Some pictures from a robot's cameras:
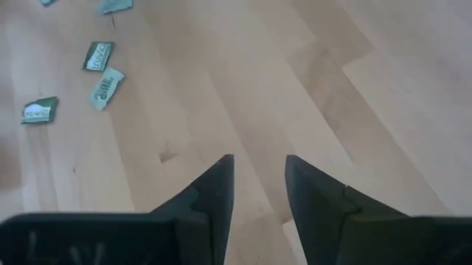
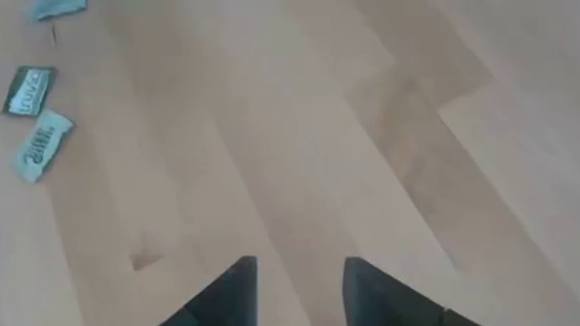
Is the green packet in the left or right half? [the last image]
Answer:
Left
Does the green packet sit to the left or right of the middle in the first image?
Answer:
Left
